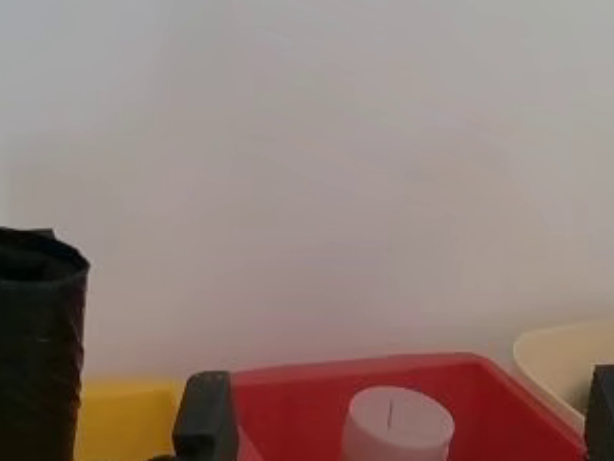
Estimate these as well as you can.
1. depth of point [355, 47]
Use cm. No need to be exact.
Roughly 43 cm
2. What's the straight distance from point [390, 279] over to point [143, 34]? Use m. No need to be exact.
Roughly 0.20 m
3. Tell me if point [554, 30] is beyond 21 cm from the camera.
Yes
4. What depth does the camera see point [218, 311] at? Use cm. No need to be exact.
Roughly 43 cm
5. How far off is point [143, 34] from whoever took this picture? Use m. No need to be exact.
Roughly 0.37 m
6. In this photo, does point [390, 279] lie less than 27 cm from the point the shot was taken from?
No
